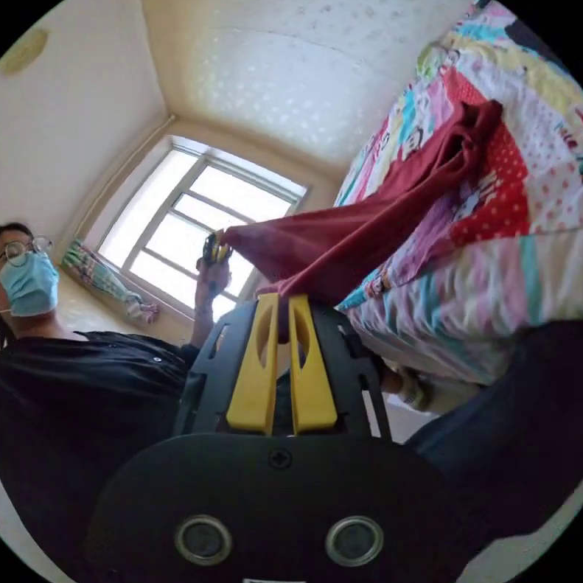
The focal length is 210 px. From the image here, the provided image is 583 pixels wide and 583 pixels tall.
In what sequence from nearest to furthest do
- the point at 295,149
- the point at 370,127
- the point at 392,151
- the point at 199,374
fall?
the point at 199,374
the point at 392,151
the point at 370,127
the point at 295,149

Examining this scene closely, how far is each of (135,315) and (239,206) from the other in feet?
4.674

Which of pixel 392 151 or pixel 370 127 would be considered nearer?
pixel 392 151

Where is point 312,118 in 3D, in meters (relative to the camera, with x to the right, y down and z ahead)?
(0.188, -1.383, 1.325)

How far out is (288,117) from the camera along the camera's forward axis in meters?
1.396

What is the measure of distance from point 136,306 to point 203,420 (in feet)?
5.913

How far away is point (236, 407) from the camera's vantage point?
2.36 inches

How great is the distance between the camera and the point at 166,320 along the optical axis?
1.543 metres

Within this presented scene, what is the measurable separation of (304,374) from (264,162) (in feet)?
7.203

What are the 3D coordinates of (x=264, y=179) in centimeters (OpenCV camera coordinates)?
(-27.5, -117.9, 199.4)

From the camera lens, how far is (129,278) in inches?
63.40

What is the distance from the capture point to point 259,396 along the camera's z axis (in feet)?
0.210

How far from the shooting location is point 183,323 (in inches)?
61.92

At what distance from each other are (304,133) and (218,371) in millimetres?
2008

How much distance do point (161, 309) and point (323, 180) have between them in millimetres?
1915

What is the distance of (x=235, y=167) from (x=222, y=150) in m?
0.235

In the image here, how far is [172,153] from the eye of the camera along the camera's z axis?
1.920 meters

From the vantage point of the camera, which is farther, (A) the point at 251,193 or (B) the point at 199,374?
(A) the point at 251,193

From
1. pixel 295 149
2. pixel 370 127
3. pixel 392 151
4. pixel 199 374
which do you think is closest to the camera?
pixel 199 374

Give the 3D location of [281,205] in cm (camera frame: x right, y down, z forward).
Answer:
(-9.4, -89.9, 206.1)

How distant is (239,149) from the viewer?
5.870 feet

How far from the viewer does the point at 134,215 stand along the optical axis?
5.838 ft

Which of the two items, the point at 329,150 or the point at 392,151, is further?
the point at 329,150
